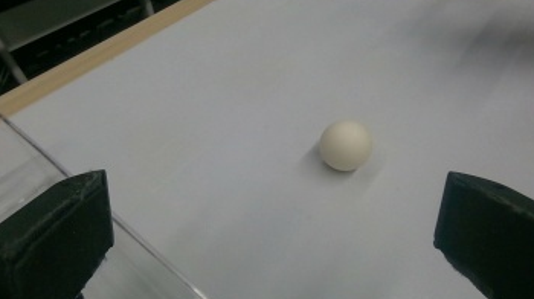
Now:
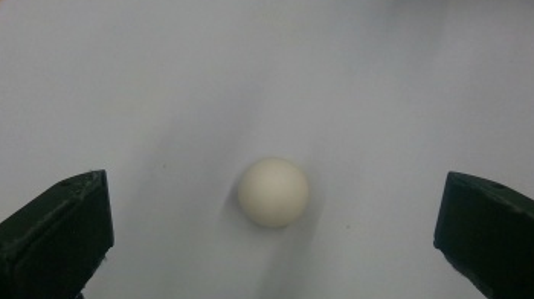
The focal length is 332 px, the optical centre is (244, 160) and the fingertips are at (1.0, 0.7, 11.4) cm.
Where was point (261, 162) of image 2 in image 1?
[339, 122]
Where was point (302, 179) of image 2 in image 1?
[366, 134]
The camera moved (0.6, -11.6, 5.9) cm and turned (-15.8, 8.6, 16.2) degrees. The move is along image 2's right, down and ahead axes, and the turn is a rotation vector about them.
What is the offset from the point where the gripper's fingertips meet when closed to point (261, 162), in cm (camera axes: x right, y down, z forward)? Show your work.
Same point in image 1: (339, 122)
Lens distortion: small
Corrected for the turn = (339, 122) rotated by (15.8, -8.6, -16.2) degrees = (264, 7)
Disparity in y = 7 - 162 = -155 px
Pixels from centre = 7 - 160 = -153 px
Depth = (focal length · move down - pixels from centre · move ahead) / disparity = (332 · (-11.6) - (-153) · 5.9) / (-155) = (-3851.2 - (-902.7)) / (-155) = -2948.5 / (-155) = 19.0 cm
Right of the camera = (x - centre x) · depth / focal length = (261 - 244) · 19.0 / 332 = 1.0 cm
Down from the camera = (y - centre y) · depth / focal length = (162 - 160) · 19.0 / 332 = 0.1 cm
Offset = (right, down, depth) - fingertips = (1.0, 0.1, 19.0) - (1.0, 0.7, 11.4) = (0.0, -0.6, 7.6) cm
Between the fingers? no
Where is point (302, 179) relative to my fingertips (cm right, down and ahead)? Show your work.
Same point in image 1: (366, 134)
Lens distortion: small
Corrected for the turn = (366, 134) rotated by (15.8, -8.6, -16.2) degrees = (294, 13)
Disparity in y = 13 - 179 = -166 px
Pixels from centre = 13 - 160 = -147 px
Depth = (focal length · move down - pixels from centre · move ahead) / disparity = (332 · (-11.6) - (-147) · 5.9) / (-166) = (-3851.2 - (-867.3)) / (-166) = -2983.9 / (-166) = 18.0 cm
Right of the camera = (x - centre x) · depth / focal length = (302 - 244) · 18.0 / 332 = 3.1 cm
Down from the camera = (y - centre y) · depth / focal length = (179 - 160) · 18.0 / 332 = 1.0 cm
Offset = (right, down, depth) - fingertips = (3.1, 1.0, 18.0) - (1.0, 0.7, 11.4) = (2.1, 0.3, 6.6) cm
Between the fingers? no
